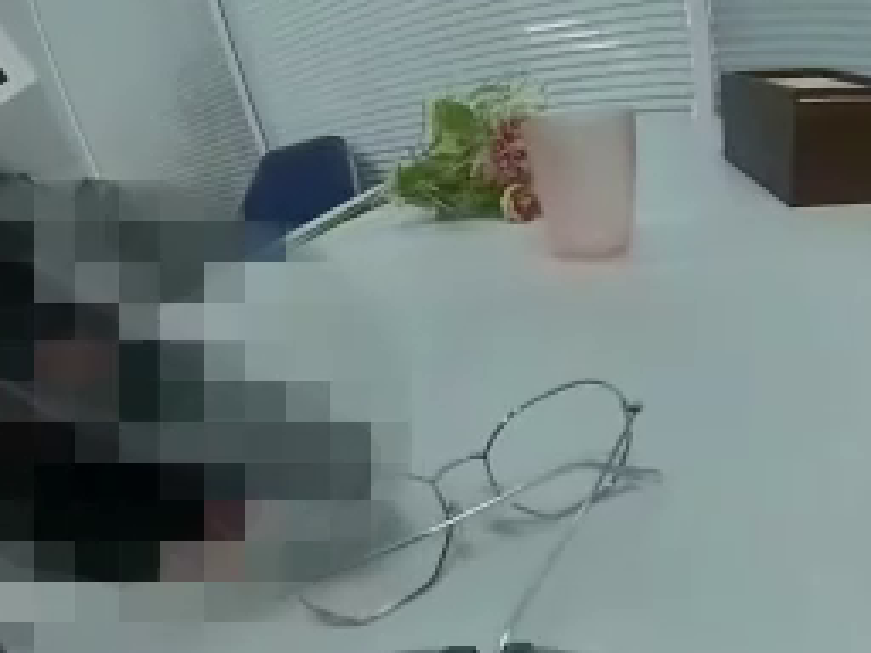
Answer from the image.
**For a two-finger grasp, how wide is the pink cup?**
68 mm

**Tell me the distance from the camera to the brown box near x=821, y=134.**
338 mm

